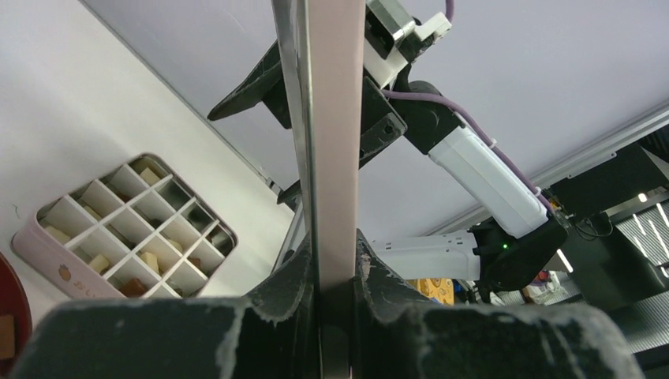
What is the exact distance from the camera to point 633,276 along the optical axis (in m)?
3.700

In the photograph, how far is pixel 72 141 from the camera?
0.445 meters

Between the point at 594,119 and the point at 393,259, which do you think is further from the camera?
the point at 594,119

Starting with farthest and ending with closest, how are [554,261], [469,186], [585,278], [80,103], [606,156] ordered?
[585,278]
[554,261]
[606,156]
[80,103]
[469,186]

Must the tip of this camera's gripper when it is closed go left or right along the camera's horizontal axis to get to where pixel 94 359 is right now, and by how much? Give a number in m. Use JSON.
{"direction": "left", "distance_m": 0.020}

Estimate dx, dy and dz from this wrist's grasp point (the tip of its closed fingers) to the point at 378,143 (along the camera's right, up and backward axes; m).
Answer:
(0.036, 0.060, -0.151)

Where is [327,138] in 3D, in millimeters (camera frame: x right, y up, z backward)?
(-3, 11, -69)

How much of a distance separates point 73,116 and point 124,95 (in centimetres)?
10.8

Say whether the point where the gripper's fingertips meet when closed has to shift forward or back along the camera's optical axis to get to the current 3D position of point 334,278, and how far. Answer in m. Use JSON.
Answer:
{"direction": "back", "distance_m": 0.059}

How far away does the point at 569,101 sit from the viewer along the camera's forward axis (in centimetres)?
69.8

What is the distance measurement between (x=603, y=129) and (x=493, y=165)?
49.8 centimetres

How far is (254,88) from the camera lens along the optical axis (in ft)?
0.960

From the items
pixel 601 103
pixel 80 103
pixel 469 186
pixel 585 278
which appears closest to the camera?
pixel 469 186

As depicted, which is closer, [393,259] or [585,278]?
[393,259]

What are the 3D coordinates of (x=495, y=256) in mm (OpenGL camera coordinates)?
(211, -89, -461)

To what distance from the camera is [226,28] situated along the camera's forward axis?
0.677m

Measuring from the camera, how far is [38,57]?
0.475 m

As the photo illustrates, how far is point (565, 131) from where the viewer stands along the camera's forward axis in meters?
0.730

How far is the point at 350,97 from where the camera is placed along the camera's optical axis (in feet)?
0.214

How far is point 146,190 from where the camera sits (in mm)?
431

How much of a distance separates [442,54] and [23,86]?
0.667 meters

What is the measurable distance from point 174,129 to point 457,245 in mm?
516

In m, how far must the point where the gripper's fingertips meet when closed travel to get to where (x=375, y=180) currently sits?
0.678

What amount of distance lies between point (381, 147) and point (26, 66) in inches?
19.58

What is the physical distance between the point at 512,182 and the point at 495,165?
33mm

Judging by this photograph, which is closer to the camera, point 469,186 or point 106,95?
point 469,186

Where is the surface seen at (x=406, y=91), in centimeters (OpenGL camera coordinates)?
(7.4, 11.0, -37.6)
